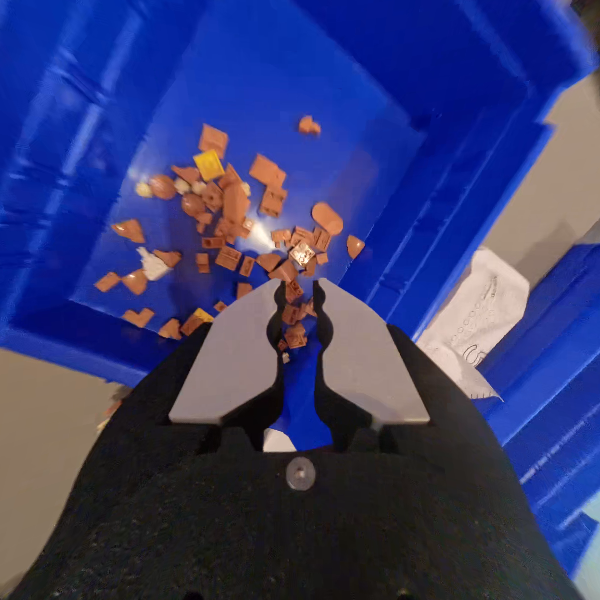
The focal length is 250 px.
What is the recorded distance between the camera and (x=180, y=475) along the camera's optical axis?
4.9cm

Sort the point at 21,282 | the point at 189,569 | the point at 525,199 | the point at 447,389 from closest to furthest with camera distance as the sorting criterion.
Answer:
the point at 189,569 → the point at 447,389 → the point at 21,282 → the point at 525,199

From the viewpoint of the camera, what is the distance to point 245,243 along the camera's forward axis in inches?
8.13

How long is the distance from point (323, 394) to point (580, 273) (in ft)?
1.20

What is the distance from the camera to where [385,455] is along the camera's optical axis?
0.05m

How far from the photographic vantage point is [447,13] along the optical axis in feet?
0.45

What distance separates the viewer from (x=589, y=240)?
0.987ft

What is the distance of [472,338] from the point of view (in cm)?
24.8

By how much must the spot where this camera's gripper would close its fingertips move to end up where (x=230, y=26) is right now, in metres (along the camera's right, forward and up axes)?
(-0.046, 0.024, 0.173)

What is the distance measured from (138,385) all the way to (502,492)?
0.09 m

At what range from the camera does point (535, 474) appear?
34.8 cm

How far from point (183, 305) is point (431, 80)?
24.7 centimetres

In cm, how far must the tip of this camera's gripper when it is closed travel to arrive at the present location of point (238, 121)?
13.4

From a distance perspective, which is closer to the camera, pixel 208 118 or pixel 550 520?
pixel 208 118

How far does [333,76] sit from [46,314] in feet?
0.86

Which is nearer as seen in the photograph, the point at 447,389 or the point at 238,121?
the point at 447,389

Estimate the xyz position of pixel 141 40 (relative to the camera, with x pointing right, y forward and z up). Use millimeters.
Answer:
(-81, 129, 133)

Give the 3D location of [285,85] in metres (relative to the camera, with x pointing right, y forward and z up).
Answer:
(-0.011, 0.184, 0.157)

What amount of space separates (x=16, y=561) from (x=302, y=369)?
0.33m

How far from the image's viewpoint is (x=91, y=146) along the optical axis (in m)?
0.13

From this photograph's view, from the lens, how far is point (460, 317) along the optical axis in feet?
0.76

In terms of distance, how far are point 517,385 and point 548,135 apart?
0.23 metres

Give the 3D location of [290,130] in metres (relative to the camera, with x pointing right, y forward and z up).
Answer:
(-0.008, 0.193, 0.130)

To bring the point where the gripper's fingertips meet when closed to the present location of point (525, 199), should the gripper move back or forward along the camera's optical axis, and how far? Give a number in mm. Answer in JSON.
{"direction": "forward", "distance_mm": 119}

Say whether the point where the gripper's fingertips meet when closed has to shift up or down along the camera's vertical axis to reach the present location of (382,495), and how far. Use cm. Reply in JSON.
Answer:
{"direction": "down", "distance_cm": 4.6}

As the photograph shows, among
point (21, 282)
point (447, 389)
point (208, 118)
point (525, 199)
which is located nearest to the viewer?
point (447, 389)

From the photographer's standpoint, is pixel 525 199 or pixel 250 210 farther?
pixel 525 199
